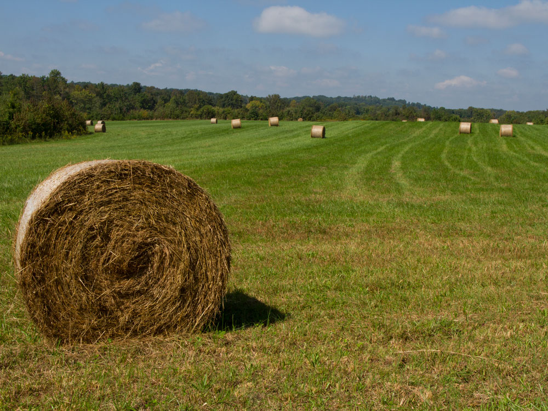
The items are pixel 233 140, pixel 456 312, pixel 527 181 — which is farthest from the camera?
pixel 233 140

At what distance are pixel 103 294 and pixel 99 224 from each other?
27.3 inches

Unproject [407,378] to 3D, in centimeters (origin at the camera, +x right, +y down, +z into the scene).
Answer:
(115, 149, 416)

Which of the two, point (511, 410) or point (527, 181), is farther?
point (527, 181)

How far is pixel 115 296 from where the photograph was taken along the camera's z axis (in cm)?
488

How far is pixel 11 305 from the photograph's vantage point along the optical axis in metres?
5.46

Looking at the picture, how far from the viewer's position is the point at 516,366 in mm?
4359

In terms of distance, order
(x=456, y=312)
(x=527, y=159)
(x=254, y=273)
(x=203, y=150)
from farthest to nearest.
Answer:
1. (x=203, y=150)
2. (x=527, y=159)
3. (x=254, y=273)
4. (x=456, y=312)

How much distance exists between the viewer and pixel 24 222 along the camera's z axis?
4621 mm

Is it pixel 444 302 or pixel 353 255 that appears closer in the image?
pixel 444 302

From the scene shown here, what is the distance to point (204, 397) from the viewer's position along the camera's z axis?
12.8 feet

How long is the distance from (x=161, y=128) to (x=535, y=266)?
148 ft

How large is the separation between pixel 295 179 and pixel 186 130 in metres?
30.4

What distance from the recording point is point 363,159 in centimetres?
2188

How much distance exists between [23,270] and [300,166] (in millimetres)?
15006

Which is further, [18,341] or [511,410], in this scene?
[18,341]

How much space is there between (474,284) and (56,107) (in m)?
39.8

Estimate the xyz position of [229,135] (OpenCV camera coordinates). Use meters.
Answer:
(-3.54, -5.65, 38.91)

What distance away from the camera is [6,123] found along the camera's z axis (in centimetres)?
3509

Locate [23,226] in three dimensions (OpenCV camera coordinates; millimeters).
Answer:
(-2378, 201, 4605)

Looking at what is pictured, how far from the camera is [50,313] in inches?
185

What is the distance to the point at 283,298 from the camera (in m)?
6.02

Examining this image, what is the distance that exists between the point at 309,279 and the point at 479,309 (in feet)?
7.00
